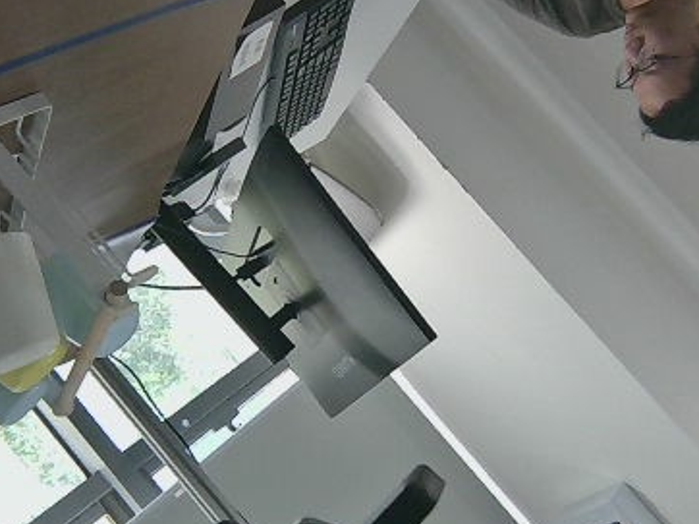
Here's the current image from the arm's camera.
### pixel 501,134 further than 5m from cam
Nope.

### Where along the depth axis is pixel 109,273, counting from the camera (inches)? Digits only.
24.6

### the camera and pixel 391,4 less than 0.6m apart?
Nope.

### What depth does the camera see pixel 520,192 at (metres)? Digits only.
2.482

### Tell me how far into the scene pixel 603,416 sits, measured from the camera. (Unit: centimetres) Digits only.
249.1

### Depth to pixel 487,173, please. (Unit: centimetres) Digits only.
247.6

